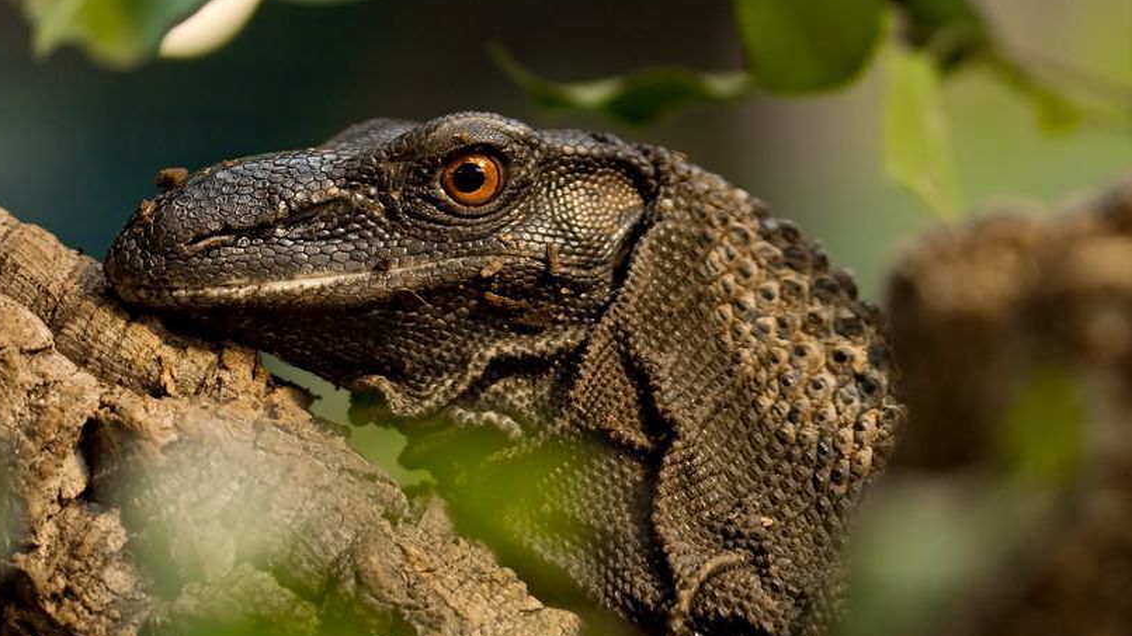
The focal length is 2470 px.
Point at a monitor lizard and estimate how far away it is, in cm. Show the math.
Position in the image: (562, 355)
Edge pixels: (163, 171), (849, 507)
Size in pixels = √((849 − 163)² + (507 − 171)²) = 764 px
Real size ≈ 17.3 cm
Depth = focal length × real size / size in pixels = 2470 × 17.3 / 764 = 55.9 cm
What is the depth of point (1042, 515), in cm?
33.4
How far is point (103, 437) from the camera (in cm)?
48.4
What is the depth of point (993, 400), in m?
0.336
